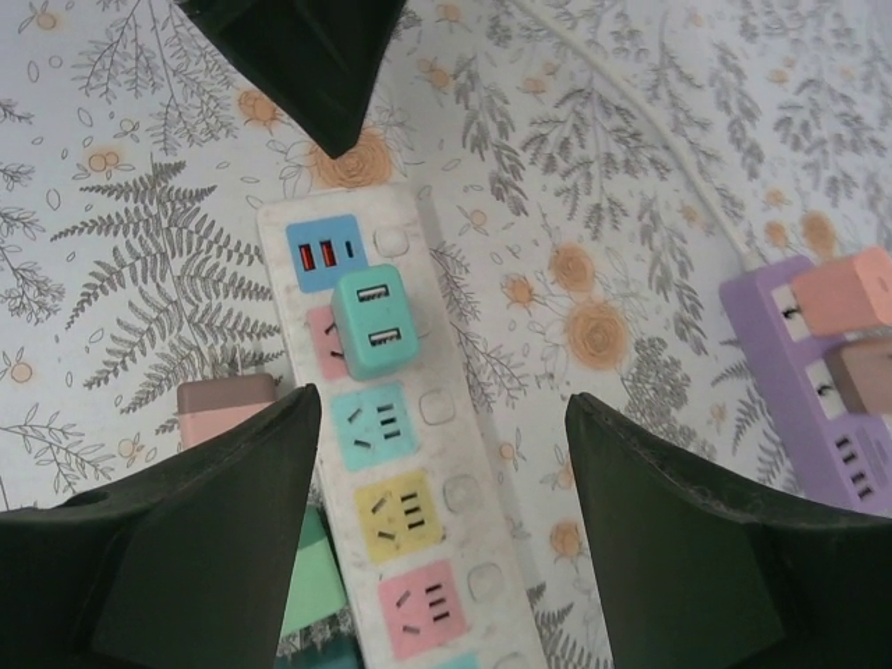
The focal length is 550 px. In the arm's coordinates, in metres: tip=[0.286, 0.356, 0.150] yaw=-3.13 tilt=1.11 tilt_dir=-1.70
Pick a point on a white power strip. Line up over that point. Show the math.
White power strip: at (460, 558)
Going straight down, the gripper lands at: (381, 424)
Error right in the picture: about 0.038 m
Error up in the picture: about -0.060 m
Picture right, in the arm's axes = (cos(yaw), sin(yaw)) = (cos(-3.13), sin(-3.13)) = (-1.000, -0.012)
Picture up, in the arm's axes = (-sin(yaw), cos(yaw)) = (0.012, -1.000)
Move = error right * picture right + error up * picture up = 0.038 * (-1.000, -0.012) + (-0.060) * (0.012, -1.000) = (-0.039, 0.060) m
Goal = tip + move = (0.286, 0.356) + (-0.039, 0.060) = (0.247, 0.416) m
Length of the move = sqrt((-0.039)^2 + 0.060^2) = 0.072 m
Lined up to begin with (within 0.02 m)? 0.072 >= 0.02, so no
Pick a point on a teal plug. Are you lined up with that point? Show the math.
Teal plug: at (374, 325)
Going straight down, the gripper lands at: (381, 424)
Error right in the picture: about -0.011 m
Error up in the picture: about 0.035 m
Picture right, in the arm's axes = (cos(yaw), sin(yaw)) = (cos(-3.13), sin(-3.13)) = (-1.000, -0.012)
Picture up, in the arm's axes = (-sin(yaw), cos(yaw)) = (0.012, -1.000)
Move = error right * picture right + error up * picture up = -0.011 * (-1.000, -0.012) + 0.035 * (0.012, -1.000) = (0.011, -0.035) m
Goal = tip + move = (0.286, 0.356) + (0.011, -0.035) = (0.297, 0.321) m
Length of the move = sqrt(0.011^2 + (-0.035)^2) = 0.037 m
Lined up (within 0.02 m)? 0.037 >= 0.02, so no
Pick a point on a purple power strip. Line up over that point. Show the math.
Purple power strip: at (817, 420)
Going straight down, the gripper lands at: (381, 424)
Error right in the picture: about 0.256 m
Error up in the picture: about 0.006 m
Picture right, in the arm's axes = (cos(yaw), sin(yaw)) = (cos(-3.13), sin(-3.13)) = (-1.000, -0.012)
Picture up, in the arm's axes = (-sin(yaw), cos(yaw)) = (0.012, -1.000)
Move = error right * picture right + error up * picture up = 0.256 * (-1.000, -0.012) + 0.006 * (0.012, -1.000) = (-0.256, -0.009) m
Goal = tip + move = (0.286, 0.356) + (-0.256, -0.009) = (0.030, 0.347) m
Length of the move = sqrt((-0.256)^2 + (-0.009)^2) = 0.256 m
Lined up to begin with (within 0.02 m)? 0.256 >= 0.02, so no
